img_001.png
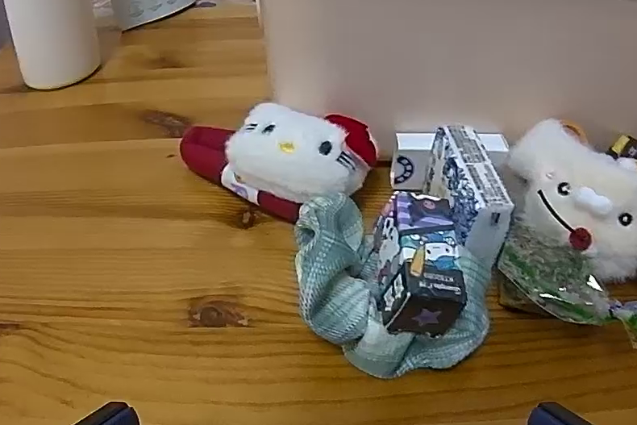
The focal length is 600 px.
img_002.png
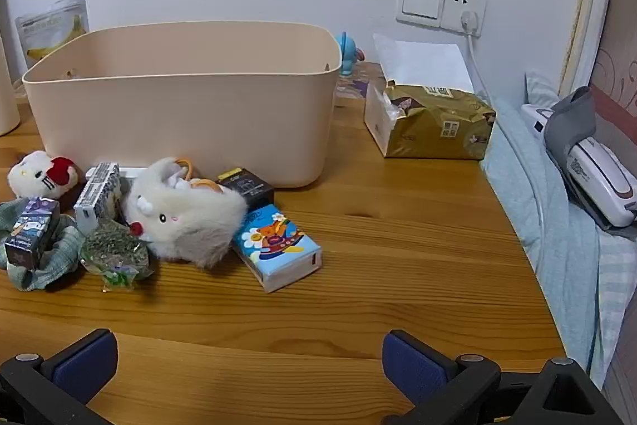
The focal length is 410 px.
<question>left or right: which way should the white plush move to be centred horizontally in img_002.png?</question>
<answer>right</answer>
